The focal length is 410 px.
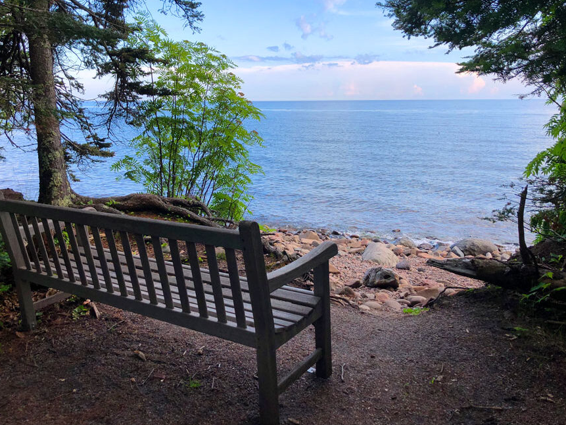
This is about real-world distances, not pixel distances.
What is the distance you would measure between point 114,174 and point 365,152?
2161cm

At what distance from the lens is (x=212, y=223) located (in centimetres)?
716

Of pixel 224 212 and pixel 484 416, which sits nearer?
pixel 484 416

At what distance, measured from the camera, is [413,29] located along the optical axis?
12.4ft

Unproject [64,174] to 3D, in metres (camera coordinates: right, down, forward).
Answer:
(-3.17, -0.55, 5.83)

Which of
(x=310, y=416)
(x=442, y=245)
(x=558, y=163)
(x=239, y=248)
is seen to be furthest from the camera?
(x=442, y=245)

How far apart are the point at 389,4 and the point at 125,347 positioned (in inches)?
152

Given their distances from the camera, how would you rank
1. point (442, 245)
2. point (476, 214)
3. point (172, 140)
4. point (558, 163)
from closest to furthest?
1. point (558, 163)
2. point (172, 140)
3. point (442, 245)
4. point (476, 214)

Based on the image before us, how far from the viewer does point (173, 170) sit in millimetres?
8437

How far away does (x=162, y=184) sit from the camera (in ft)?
28.1

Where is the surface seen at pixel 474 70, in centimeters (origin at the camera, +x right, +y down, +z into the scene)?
(174, -128, 379)

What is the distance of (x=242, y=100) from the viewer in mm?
7915

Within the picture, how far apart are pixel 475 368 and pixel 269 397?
1.72 meters

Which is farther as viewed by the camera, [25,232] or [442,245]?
[442,245]

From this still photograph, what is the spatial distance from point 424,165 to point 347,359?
90.9ft

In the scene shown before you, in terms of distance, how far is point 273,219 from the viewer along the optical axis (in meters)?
15.4

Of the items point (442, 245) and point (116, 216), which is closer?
point (116, 216)

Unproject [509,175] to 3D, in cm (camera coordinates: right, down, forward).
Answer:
(1303, -215, 2425)

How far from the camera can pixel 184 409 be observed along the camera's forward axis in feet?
8.70

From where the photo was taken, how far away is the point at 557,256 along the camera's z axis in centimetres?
447

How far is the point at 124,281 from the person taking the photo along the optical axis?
295cm

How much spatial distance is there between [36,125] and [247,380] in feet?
11.4

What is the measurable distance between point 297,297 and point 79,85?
18.5 feet
